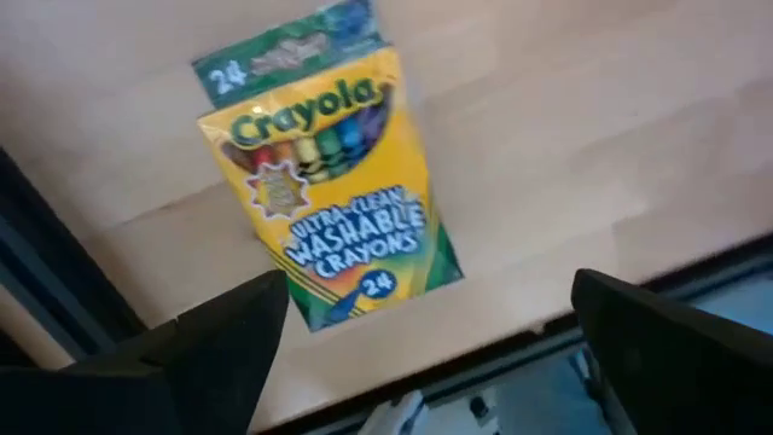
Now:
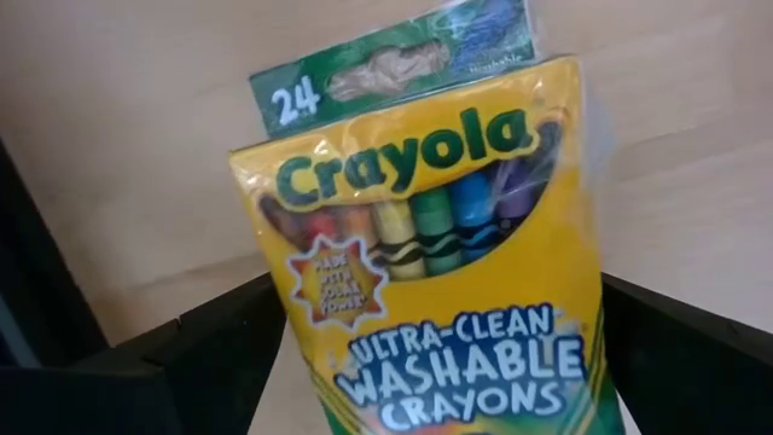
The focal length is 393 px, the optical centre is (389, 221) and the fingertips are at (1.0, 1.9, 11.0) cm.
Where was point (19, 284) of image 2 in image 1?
[30, 231]
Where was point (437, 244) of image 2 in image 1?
[333, 159]
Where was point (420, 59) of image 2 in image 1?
[310, 45]
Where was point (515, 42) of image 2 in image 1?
[366, 32]
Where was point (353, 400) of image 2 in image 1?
[297, 262]
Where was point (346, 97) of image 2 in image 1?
[264, 72]
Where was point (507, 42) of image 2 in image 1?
[362, 32]
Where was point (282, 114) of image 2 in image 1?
[219, 87]
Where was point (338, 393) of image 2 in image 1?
[288, 260]
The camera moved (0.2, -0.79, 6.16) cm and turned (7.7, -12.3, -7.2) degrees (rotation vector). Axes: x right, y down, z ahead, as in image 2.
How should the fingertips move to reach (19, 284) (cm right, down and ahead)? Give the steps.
Match in image 1: (30, 231)
Lens distortion: small
With the camera's turn undone = (30, 231) rotated by (-7.7, 12.3, 7.2) degrees = (158, 245)
Disparity in x = 158 - 19 = 139 px
Pixels from centre = 158 - 389 = -231 px
Depth = (focal length * move right - pixels from centre * move ahead) / disparity = (393 * 0.2 - (-231) * 6.16) / 139 = (78.6 - (-1422.96)) / 139 = 1501.56 / 139 = 10.8 cm
Right of the camera = (x - centre x) * depth / focal length = (19 - 389) * 10.8 / 393 = -10.2 cm
Down from the camera = (y - centre y) * depth / focal length = (284 - 221) * 10.8 / 393 = 1.7 cm
From the fingertips = (right, down, depth) - fingertips = (-10.2, 1.7, 10.8) - (1.0, 1.9, 11.0) = (-11.2, -0.2, -0.2) cm
Would the fingertips close on that exact spot? no
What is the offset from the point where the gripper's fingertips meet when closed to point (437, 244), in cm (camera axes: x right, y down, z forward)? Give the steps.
Match in image 1: (333, 159)
Lens distortion: small
With the camera's turn undone = (333, 159) rotated by (-7.7, 12.3, 7.2) degrees = (423, 211)
Disparity in y = 211 - 244 = -33 px
Pixels from centre = 211 - 221 = -10 px
Depth = (focal length * move down - pixels from centre * move ahead) / disparity = (393 * (-0.79) - (-10) * 6.16) / (-33) = (-310.47 - (-61.6)) / (-33) = -248.87 / (-33) = 7.5 cm
Right of the camera = (x - centre x) * depth / focal length = (437 - 389) * 7.5 / 393 = 0.9 cm
Down from the camera = (y - centre y) * depth / focal length = (244 - 221) * 7.5 / 393 = 0.4 cm
From the fingertips = (right, down, depth) - fingertips = (0.9, 0.4, 7.5) - (1.0, 1.9, 11.0) = (-0.1, -1.5, -3.5) cm
Would the fingertips close on that exact spot? no
